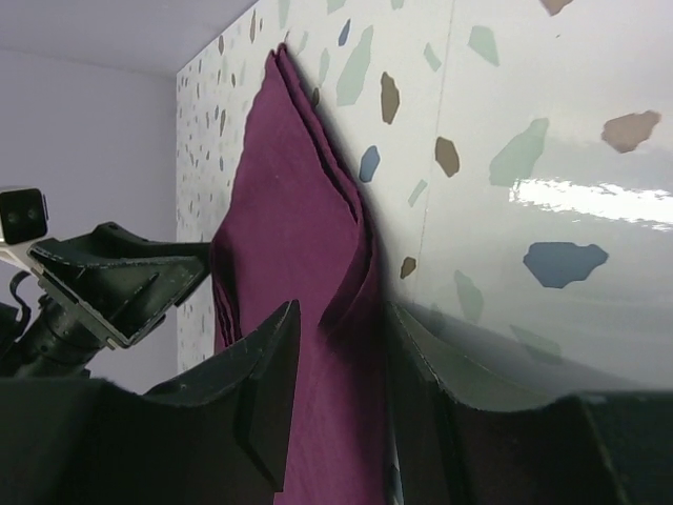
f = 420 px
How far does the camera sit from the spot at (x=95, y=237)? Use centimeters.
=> 35.9 centimeters.
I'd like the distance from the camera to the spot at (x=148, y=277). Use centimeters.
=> 30.7 centimeters.
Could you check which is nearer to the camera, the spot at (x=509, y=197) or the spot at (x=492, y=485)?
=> The spot at (x=492, y=485).
